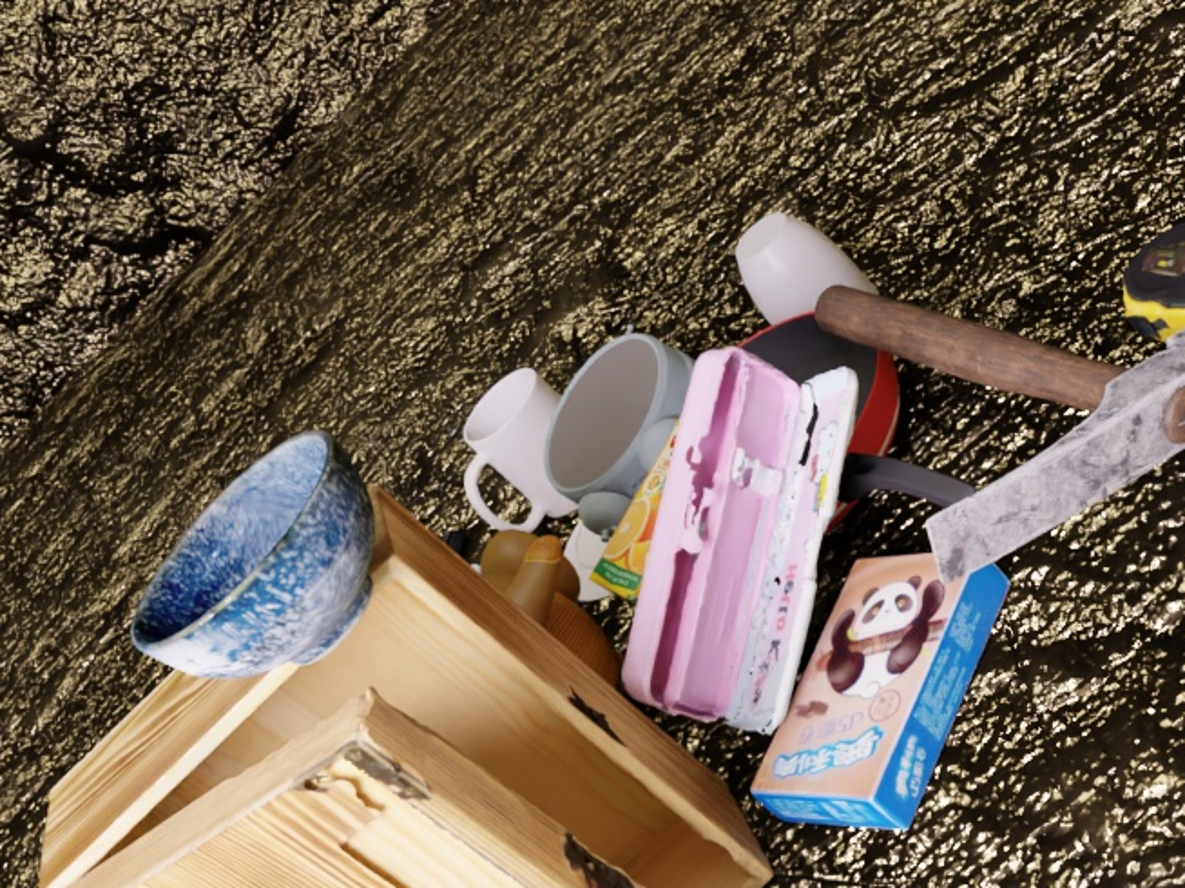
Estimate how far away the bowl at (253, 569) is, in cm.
68.5
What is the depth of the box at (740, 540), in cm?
89.2
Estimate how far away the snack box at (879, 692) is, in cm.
85.6
